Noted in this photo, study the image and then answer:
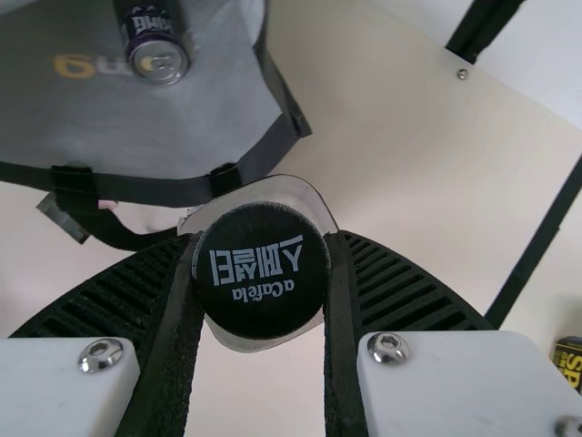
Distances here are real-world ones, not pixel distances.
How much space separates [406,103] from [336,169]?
0.116 m

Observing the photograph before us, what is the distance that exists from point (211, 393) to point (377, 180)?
0.277 m

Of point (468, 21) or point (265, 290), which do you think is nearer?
point (265, 290)

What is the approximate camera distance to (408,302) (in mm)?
83

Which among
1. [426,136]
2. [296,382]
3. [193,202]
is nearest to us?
[193,202]

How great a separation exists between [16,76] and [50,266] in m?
0.189

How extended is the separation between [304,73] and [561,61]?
263 millimetres

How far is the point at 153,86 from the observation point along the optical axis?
1.178ft

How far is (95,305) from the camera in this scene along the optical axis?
0.082 meters

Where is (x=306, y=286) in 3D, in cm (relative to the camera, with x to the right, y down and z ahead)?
(0.4, 1.8, 9.4)

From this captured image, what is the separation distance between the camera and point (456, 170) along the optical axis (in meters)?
0.394

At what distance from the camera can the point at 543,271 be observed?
0.372 meters

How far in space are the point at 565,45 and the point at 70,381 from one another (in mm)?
453

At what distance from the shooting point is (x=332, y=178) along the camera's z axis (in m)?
0.391

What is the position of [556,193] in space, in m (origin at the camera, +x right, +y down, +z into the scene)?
(0.292, -0.027, 0.389)

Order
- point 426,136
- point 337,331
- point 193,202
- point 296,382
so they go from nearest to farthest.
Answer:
point 337,331 → point 193,202 → point 296,382 → point 426,136

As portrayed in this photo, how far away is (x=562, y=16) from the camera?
32.0cm

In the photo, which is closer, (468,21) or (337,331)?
(337,331)

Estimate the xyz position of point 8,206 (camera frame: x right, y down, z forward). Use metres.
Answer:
(-0.306, -0.013, 0.382)

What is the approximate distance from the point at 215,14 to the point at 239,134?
0.517ft

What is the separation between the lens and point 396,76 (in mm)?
417

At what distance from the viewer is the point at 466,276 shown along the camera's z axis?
37.1cm

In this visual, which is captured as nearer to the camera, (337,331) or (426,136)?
(337,331)
